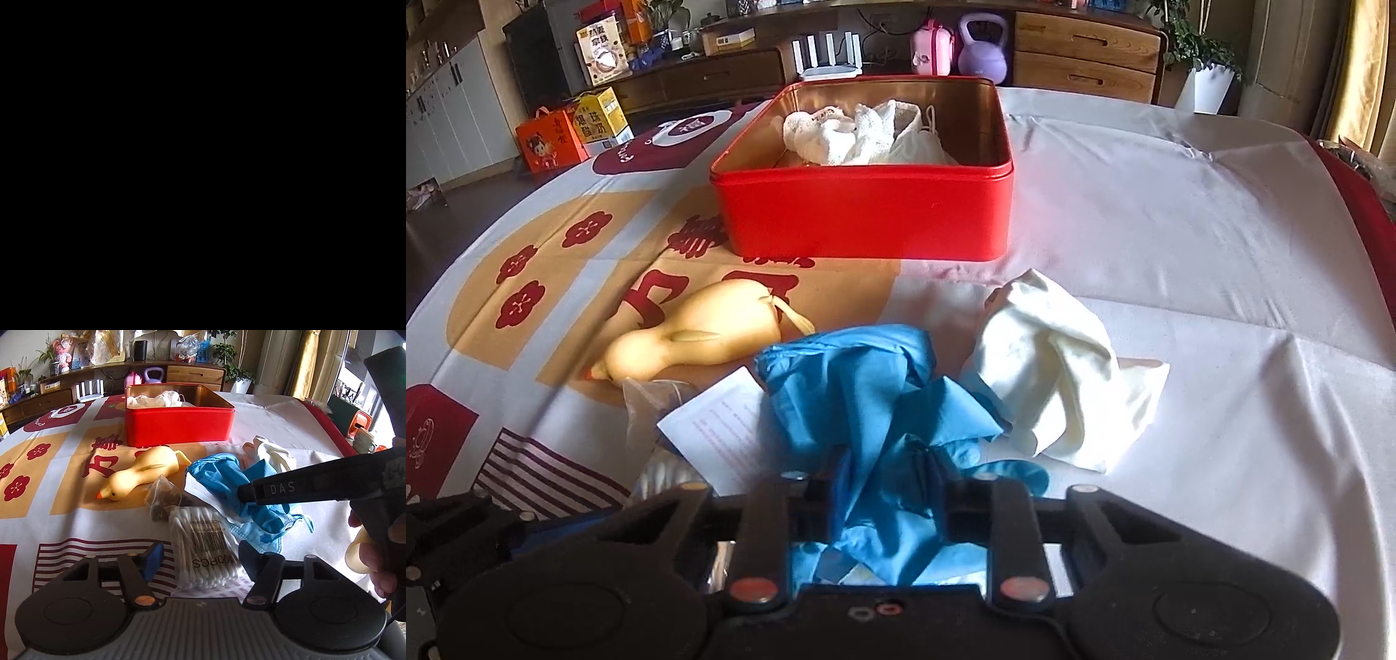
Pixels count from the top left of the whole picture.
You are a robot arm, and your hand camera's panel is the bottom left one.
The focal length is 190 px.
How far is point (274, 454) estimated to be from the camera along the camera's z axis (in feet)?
0.806

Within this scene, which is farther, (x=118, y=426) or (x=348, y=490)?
(x=118, y=426)

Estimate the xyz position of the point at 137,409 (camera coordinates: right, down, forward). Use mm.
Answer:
(-87, -124, 234)

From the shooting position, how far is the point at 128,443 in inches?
10.78

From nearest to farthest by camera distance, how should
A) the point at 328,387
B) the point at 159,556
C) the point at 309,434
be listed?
the point at 159,556 < the point at 309,434 < the point at 328,387

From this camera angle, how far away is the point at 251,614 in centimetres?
5.2

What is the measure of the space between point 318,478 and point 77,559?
0.191 m

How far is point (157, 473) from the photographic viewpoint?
8.24 inches

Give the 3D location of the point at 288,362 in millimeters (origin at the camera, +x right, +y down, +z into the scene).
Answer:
(815, -1265, 1289)

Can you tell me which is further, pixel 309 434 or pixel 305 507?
pixel 309 434

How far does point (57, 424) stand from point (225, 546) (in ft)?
1.424

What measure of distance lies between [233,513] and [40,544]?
0.649ft

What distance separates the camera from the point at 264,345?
4.278 feet

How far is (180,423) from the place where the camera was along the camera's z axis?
27.1 centimetres

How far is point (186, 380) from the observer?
138.4 cm

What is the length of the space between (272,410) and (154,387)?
1.207 feet

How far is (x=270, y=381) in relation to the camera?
147.4 centimetres

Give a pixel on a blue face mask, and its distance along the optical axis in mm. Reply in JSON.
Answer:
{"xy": [268, 538], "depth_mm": 157}
